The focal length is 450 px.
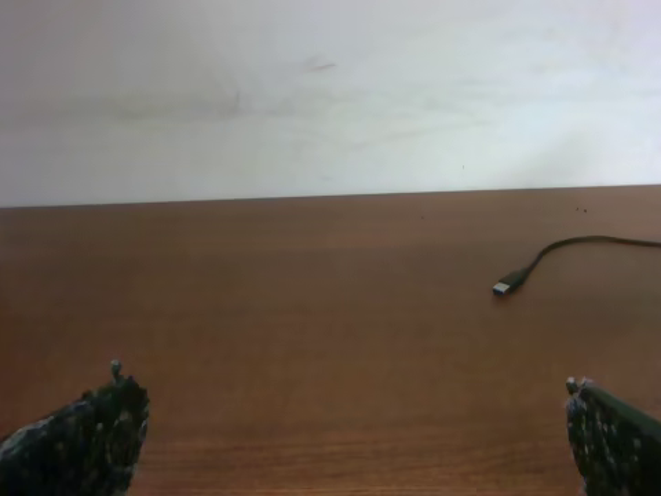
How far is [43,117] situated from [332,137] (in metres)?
0.374

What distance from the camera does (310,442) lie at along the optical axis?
284 mm

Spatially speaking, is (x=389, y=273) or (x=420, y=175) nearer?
(x=389, y=273)

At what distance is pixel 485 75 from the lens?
53.8 cm

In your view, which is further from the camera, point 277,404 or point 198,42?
point 198,42

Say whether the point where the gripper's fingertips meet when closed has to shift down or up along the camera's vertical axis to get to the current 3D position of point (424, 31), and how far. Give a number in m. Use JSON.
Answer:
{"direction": "up", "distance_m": 0.291}

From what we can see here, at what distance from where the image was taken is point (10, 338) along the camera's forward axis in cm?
40.5

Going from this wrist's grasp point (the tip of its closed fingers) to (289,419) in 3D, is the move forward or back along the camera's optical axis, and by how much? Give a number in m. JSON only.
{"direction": "forward", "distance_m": 0.206}

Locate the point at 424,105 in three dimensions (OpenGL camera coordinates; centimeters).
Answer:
(12.1, 18.1, -56.1)

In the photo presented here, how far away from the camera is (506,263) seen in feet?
1.452

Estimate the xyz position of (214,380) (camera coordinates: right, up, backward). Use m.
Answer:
(-0.086, -0.099, -0.339)

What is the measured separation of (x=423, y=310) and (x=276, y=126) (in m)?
0.330

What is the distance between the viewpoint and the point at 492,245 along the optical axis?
1.557 ft

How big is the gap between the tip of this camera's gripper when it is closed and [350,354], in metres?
0.259

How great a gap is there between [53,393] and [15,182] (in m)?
0.437

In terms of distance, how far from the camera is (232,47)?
0.547m

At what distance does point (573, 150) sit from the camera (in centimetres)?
57.4

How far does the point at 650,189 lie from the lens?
572 mm

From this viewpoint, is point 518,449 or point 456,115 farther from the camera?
point 456,115

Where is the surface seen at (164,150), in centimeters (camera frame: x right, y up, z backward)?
(-22.0, 13.0, -61.7)

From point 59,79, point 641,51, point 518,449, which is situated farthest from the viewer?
point 59,79

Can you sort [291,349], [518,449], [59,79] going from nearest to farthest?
[518,449] → [291,349] → [59,79]

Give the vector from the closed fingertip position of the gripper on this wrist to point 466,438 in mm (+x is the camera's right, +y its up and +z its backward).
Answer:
(79, -86, -179)

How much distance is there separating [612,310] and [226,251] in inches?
15.34

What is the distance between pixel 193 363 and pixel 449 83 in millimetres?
433

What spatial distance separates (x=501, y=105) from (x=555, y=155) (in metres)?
0.105

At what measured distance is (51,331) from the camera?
408 mm
